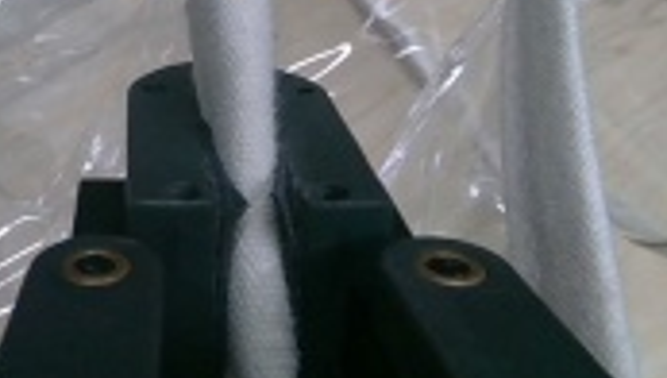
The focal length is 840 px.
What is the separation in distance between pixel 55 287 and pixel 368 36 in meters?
0.285

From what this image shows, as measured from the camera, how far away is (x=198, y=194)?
0.084 metres

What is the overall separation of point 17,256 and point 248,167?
0.186 meters

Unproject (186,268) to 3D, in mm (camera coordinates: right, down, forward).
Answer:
(-14, 8, 82)

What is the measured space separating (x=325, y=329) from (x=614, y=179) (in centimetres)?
31.1

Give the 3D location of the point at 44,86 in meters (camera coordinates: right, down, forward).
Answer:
(-0.098, -0.034, 0.273)

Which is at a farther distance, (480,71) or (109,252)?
(480,71)

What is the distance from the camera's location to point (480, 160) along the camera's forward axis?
34.8 cm

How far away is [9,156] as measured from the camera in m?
0.261

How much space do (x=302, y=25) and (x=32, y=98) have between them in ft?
0.370

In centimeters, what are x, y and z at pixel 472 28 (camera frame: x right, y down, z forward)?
(5.7, -6.8, 36.7)

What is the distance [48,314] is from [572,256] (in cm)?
5.7

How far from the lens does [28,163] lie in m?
0.263

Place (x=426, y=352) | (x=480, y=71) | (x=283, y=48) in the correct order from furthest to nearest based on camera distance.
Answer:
1. (x=480, y=71)
2. (x=283, y=48)
3. (x=426, y=352)

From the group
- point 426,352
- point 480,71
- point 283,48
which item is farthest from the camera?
point 480,71

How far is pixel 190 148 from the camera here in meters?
0.091

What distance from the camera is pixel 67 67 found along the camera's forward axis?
0.279 metres

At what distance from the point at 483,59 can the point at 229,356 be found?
296 millimetres

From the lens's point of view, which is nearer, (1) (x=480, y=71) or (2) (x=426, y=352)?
(2) (x=426, y=352)

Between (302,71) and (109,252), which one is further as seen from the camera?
(302,71)

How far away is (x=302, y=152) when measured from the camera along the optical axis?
0.303ft

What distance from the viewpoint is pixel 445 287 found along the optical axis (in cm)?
7.5

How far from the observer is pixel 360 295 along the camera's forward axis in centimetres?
8.3
